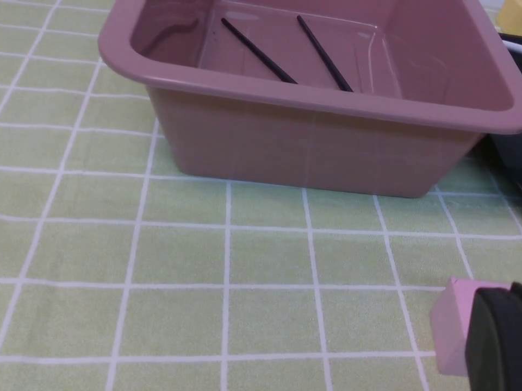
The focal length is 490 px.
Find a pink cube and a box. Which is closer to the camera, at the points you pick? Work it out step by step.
Pink cube: at (451, 326), depth ≈ 23.6 cm
Box: at (316, 141), depth ≈ 26.3 cm
Compare the depths: 23.6 < 26.3
Closer: pink cube
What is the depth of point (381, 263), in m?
0.281
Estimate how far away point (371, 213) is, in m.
0.308
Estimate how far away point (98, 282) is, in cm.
23.7
